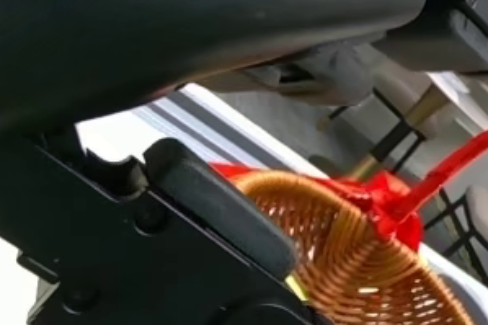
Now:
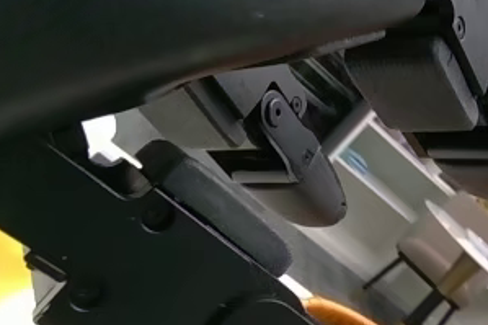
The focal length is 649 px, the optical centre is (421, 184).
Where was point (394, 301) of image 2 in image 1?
[361, 130]
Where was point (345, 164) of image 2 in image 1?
out of view
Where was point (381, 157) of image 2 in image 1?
out of view
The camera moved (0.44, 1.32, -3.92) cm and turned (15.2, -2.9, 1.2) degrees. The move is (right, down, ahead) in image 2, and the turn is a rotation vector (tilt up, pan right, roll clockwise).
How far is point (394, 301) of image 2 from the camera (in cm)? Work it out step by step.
Match in image 1: (361, 130)
Lens distortion: small
Corrected for the turn = (361, 130) rotated by (-15.2, 2.9, -1.2) degrees = (394, 304)
Parallax in y = 304 - 301 = 3 px, too small to triangulate
Estimated depth ≈ 397.6 cm
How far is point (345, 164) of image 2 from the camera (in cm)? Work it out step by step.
Match in image 1: out of view, so can't triangulate
Estimated depth ≈ 406.6 cm
